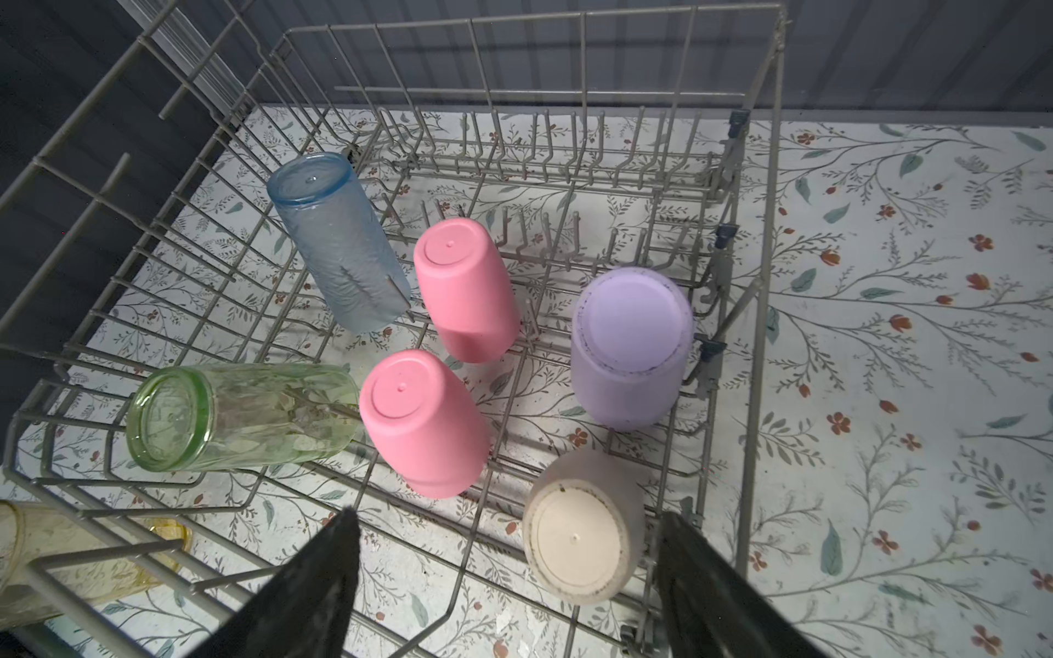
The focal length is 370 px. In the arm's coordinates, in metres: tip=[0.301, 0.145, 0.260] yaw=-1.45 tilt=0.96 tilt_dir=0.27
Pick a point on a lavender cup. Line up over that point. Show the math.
Lavender cup: at (630, 336)
Going straight down, the gripper lands at: (545, 528)
Offset right in the picture ≈ 0.051 m
Offset up in the picture ≈ 0.080 m
Picture right, in the arm's axes = (cos(yaw), sin(yaw)) = (cos(-1.45), sin(-1.45)) = (0.121, -0.993)
Picture up, in the arm's axes = (-sin(yaw), cos(yaw)) = (0.993, 0.121)
Move = offset right * picture right + offset up * picture up = 0.051 * (0.121, -0.993) + 0.080 * (0.993, 0.121) = (0.086, -0.041) m
Goal = tip + move = (0.301, 0.145) + (0.086, -0.041) = (0.387, 0.104) m
Distance to move = sqrt(0.086^2 + (-0.041)^2) = 0.095 m
Already lined up (within 0.02 m)? 0.095 >= 0.02, so no
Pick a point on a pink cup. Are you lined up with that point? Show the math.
Pink cup: at (462, 275)
Going straight down, the gripper lands at: (545, 528)
Offset right in the picture ≈ -0.053 m
Offset up in the picture ≈ 0.152 m
Picture right, in the arm's axes = (cos(yaw), sin(yaw)) = (cos(-1.45), sin(-1.45)) = (0.121, -0.993)
Picture up, in the arm's axes = (-sin(yaw), cos(yaw)) = (0.993, 0.121)
Move = offset right * picture right + offset up * picture up = -0.053 * (0.121, -0.993) + 0.152 * (0.993, 0.121) = (0.145, 0.071) m
Goal = tip + move = (0.301, 0.145) + (0.145, 0.071) = (0.446, 0.216) m
Distance to move = sqrt(0.145^2 + 0.071^2) = 0.161 m
Lined up (within 0.02 m)? 0.161 >= 0.02, so no
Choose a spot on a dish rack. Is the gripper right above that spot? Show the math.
Dish rack: at (681, 174)
Going straight down, the gripper lands at: (545, 528)
Offset right in the picture ≈ 0.158 m
Offset up in the picture ≈ 0.326 m
Picture right, in the arm's axes = (cos(yaw), sin(yaw)) = (cos(-1.45), sin(-1.45)) = (0.121, -0.993)
Picture up, in the arm's axes = (-sin(yaw), cos(yaw)) = (0.993, 0.121)
Move = offset right * picture right + offset up * picture up = 0.158 * (0.121, -0.993) + 0.326 * (0.993, 0.121) = (0.343, -0.117) m
Goal = tip + move = (0.301, 0.145) + (0.343, -0.117) = (0.644, 0.028) m
Distance to move = sqrt(0.343^2 + (-0.117)^2) = 0.362 m
Lined up (within 0.02 m)? 0.362 >= 0.02, so no
